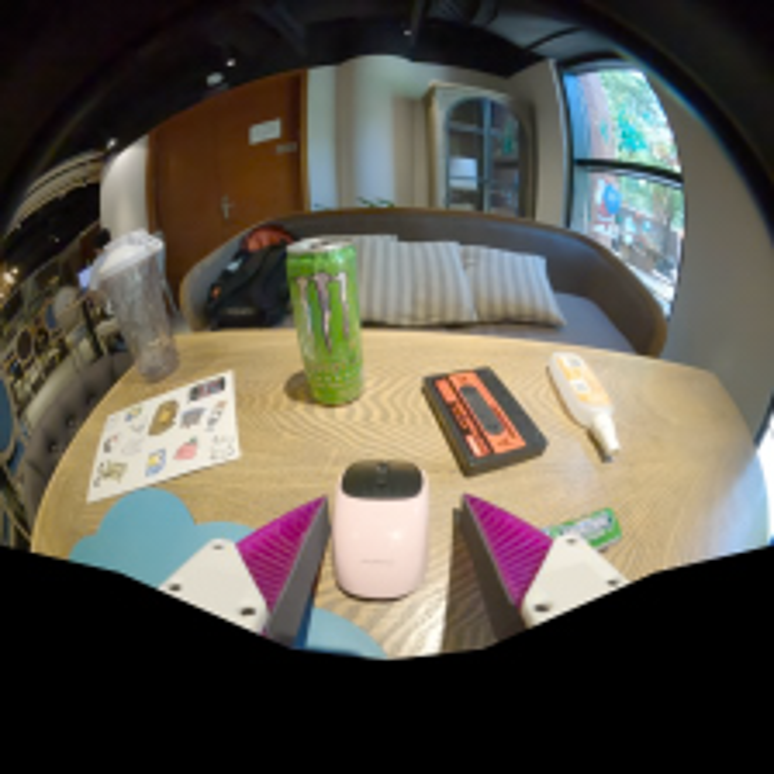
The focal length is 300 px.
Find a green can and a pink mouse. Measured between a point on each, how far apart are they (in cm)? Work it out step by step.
Green can: at (319, 271), depth ≈ 21.3 cm
Pink mouse: at (381, 516), depth ≈ 16.8 cm
Difference in the image plane ≈ 17.1 cm
Depth difference = 21.3 − 16.8 = 4.5 cm
Straight-line distance = √(difference in the image plane² + depth difference²) = √(17.1² + 4.5²) = 17.7 cm
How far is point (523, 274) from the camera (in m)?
0.982
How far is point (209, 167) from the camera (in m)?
2.007
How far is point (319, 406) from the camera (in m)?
0.294
